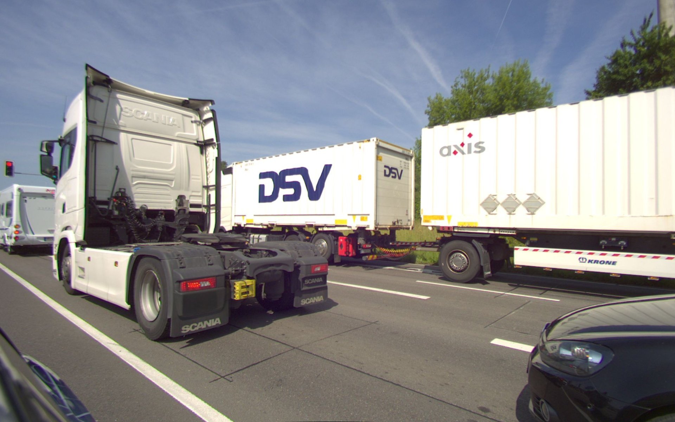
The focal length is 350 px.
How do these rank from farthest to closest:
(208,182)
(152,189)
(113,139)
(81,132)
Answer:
(208,182)
(152,189)
(113,139)
(81,132)

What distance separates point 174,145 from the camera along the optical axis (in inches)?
293

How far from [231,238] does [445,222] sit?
220 inches

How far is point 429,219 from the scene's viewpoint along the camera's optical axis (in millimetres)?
11820

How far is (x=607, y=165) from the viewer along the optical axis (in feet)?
22.8

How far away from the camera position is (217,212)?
7694mm

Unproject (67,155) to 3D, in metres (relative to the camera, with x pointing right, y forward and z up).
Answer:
(-5.22, 6.92, 1.03)

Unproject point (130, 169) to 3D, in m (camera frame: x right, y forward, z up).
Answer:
(-3.85, 6.70, 0.74)

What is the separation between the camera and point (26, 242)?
42.0 ft

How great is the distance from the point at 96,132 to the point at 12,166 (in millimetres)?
31949

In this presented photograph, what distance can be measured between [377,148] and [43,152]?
26.2 ft

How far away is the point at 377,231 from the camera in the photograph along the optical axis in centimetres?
1045

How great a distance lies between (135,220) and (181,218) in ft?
3.23

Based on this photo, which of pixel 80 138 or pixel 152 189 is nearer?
pixel 80 138

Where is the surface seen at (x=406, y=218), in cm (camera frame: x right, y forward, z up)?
(223, 1053, -27)

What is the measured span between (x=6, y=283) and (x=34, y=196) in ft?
22.6

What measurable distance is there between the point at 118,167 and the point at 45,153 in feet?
6.25

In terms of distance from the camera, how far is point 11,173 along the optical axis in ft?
95.6

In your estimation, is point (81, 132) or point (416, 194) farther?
point (416, 194)

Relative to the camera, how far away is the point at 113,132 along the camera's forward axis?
6575 millimetres

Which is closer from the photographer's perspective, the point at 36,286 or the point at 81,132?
the point at 81,132

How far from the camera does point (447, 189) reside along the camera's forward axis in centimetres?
900

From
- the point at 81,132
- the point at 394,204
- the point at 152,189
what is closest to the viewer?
the point at 81,132
